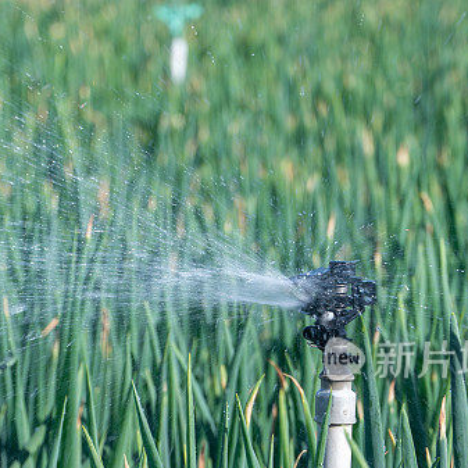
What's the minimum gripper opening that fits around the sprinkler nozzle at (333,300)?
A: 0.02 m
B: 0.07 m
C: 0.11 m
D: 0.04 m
B
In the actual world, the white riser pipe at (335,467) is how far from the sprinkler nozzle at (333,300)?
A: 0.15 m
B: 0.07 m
A
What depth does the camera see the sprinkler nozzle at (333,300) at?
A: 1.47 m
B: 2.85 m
A
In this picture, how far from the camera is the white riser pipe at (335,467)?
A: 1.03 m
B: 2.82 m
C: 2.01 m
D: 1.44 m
D
